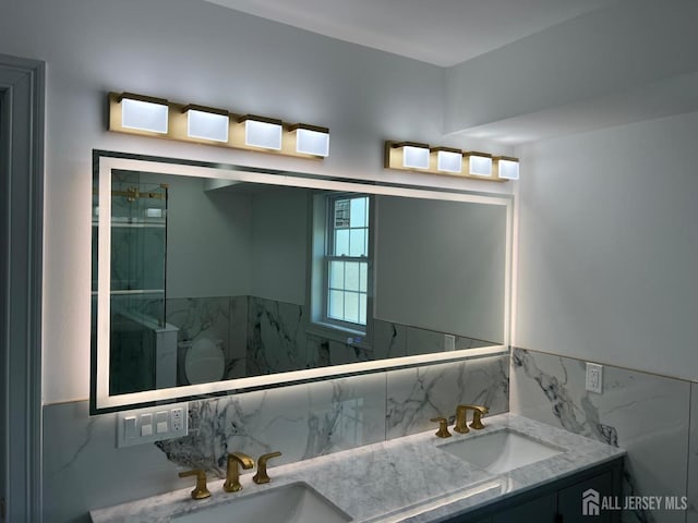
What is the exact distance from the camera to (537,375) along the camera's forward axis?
272 centimetres

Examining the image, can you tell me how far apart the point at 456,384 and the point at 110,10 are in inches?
81.4

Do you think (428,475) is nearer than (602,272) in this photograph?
Yes

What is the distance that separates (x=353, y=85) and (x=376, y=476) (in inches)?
60.4

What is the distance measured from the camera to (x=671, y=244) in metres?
2.19

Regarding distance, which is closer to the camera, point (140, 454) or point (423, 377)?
point (140, 454)

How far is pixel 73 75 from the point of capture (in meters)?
1.67

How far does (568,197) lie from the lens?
2.58 m

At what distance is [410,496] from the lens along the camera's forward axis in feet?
6.12

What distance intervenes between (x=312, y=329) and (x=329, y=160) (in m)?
0.67

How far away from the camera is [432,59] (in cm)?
248

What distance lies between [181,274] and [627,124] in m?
1.91

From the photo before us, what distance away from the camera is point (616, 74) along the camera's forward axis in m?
1.89

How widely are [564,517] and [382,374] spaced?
0.88 metres

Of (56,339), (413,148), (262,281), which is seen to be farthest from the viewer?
(413,148)

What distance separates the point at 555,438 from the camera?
2492 mm

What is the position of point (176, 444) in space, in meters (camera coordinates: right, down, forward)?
(-0.58, 0.61, 1.86)

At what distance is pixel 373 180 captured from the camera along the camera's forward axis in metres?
2.34

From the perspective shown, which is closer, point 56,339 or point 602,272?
point 56,339

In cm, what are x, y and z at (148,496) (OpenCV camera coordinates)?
(-66, 77, 181)

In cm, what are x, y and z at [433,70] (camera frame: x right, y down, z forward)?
(39, -88, 253)

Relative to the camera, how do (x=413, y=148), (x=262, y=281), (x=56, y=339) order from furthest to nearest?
(x=413, y=148) > (x=262, y=281) > (x=56, y=339)

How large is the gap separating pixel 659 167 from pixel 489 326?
1.05 metres
